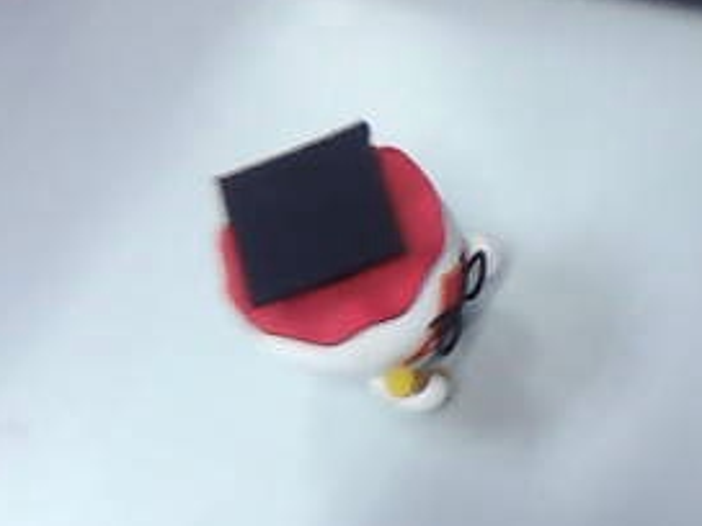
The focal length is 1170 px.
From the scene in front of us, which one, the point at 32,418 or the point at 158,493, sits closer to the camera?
the point at 158,493

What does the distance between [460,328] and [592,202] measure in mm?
56

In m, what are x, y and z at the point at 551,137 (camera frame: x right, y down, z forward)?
(0.055, -0.035, 0.323)

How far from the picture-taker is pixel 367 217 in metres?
0.258

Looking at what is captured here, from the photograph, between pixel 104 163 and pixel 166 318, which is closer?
pixel 166 318

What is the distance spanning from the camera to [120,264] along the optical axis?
347 millimetres

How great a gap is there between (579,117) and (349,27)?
82 mm

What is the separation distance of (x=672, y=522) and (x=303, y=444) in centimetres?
9.5

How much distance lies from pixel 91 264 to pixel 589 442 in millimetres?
155

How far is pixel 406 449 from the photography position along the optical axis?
11.30 inches

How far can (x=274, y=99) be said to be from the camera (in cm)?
36.2

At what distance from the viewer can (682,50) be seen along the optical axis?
1.064 ft

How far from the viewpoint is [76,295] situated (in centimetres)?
34.5

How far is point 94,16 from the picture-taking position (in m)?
0.404

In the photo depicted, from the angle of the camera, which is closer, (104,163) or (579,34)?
(579,34)

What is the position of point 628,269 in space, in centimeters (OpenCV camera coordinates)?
(7.0, 0.1, 29.4)

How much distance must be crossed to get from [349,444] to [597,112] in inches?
4.51

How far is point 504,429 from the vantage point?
281 millimetres

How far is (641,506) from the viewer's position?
26.0 cm

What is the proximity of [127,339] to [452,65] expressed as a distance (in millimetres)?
120

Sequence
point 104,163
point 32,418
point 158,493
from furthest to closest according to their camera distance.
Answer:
point 104,163, point 32,418, point 158,493

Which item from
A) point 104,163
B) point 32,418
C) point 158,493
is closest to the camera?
point 158,493

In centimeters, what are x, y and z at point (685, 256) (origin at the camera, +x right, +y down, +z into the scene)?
(8.4, -0.2, 29.0)
